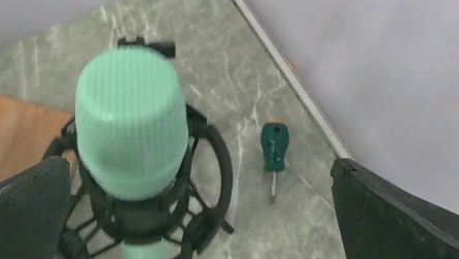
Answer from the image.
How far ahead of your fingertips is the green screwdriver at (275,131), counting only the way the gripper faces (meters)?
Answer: roughly 0.244 meters
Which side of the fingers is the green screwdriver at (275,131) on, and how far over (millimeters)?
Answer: right by 77 millimeters
